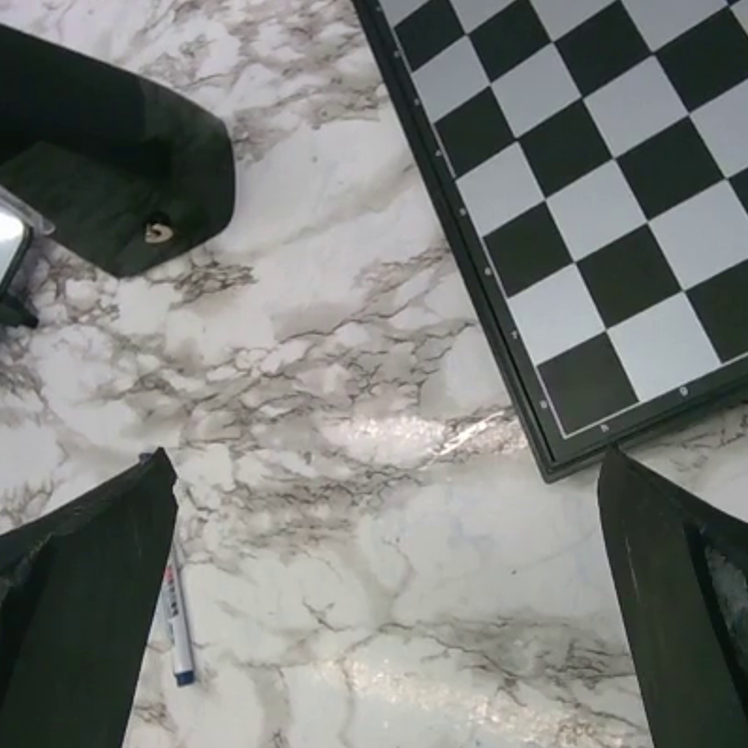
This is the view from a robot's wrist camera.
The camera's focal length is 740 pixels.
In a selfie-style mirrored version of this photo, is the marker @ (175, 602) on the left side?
No.
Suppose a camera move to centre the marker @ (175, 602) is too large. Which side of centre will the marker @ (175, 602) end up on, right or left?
Right.
